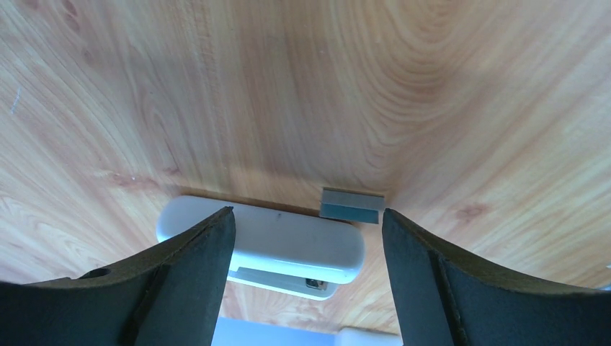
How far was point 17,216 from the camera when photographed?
21.9 cm

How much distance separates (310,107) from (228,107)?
2.9cm

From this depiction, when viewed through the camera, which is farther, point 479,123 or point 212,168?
point 212,168

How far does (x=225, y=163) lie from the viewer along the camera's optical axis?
13.8 centimetres

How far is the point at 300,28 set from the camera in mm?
84

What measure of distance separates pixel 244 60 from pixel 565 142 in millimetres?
109

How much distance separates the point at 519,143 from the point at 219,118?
0.11m

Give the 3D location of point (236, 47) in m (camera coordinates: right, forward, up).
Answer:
(-0.022, 0.091, 0.038)

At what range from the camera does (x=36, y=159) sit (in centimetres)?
15.5

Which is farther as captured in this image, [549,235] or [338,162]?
[549,235]

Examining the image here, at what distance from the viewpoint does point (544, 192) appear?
0.418ft

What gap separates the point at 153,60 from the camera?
9.8cm

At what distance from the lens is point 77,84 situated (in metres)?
0.11

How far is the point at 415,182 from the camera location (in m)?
0.13

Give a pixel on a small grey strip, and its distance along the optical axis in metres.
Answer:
(351, 204), 0.143 metres

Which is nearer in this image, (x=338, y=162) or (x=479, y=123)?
(x=479, y=123)

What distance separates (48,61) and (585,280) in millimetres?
288

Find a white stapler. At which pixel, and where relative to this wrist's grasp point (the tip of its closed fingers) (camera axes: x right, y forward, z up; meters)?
(288,241), offset (-0.010, 0.002, -0.015)

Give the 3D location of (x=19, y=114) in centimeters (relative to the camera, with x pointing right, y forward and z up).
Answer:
(-12.1, 12.8, 2.6)
